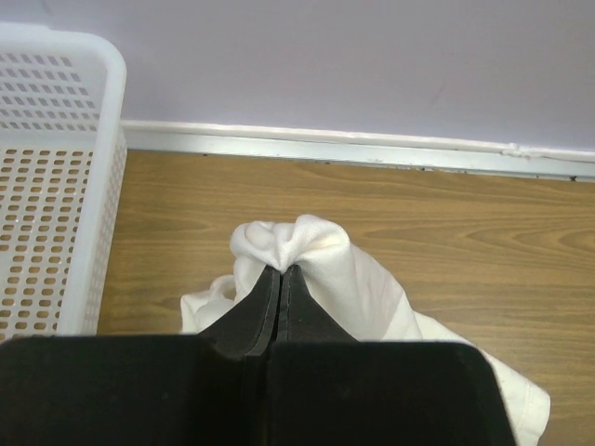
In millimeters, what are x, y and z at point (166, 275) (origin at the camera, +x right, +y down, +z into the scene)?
(-119, 43, 325)

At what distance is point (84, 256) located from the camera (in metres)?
0.222

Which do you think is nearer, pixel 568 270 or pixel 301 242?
pixel 301 242

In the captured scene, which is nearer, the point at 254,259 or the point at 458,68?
the point at 254,259

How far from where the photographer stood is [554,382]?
311 mm

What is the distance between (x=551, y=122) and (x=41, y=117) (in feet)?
1.566

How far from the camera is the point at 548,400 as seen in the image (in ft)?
0.968

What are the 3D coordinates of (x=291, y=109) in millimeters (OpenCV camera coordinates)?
(-8, -113, 346)

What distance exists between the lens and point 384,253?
33.8cm

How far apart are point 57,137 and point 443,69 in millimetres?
355

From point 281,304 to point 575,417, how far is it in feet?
1.118

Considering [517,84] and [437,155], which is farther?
[437,155]

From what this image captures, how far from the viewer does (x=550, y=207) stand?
35.8 cm

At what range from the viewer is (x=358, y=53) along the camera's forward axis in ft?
0.905

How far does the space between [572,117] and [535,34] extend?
0.423ft

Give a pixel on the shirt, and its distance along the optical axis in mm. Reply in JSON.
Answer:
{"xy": [303, 243], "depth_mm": 144}

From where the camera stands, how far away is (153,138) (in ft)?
1.217

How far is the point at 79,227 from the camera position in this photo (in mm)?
227
